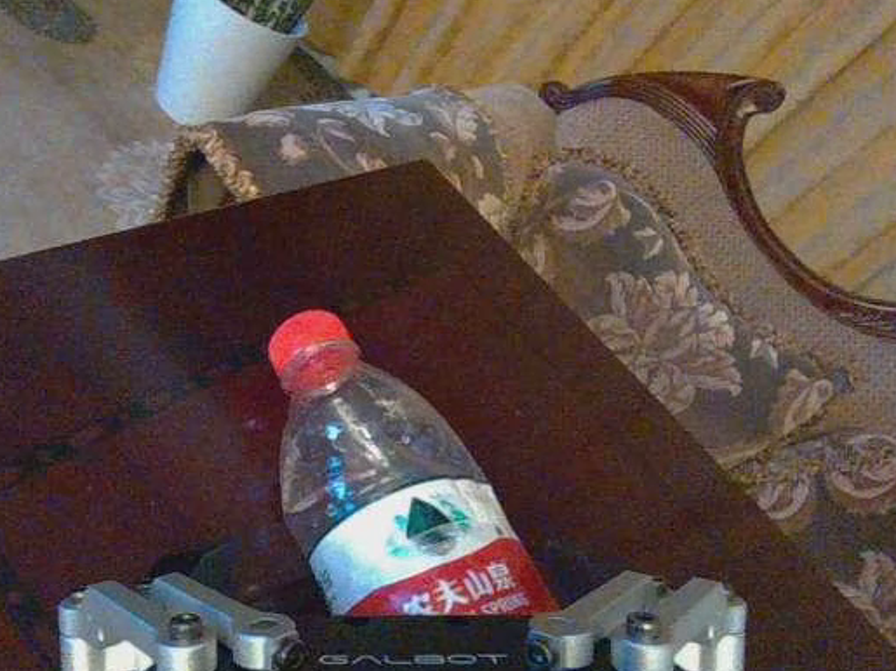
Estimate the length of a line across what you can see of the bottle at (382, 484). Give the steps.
True size ≈ 6.3 cm
Opposite edges: (292, 535), (459, 442)
Apparent size = √((459 - 292)² + (535 - 442)²) = 191 px
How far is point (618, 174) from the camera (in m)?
1.256
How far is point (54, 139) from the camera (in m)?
1.518
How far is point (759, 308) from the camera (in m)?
1.312
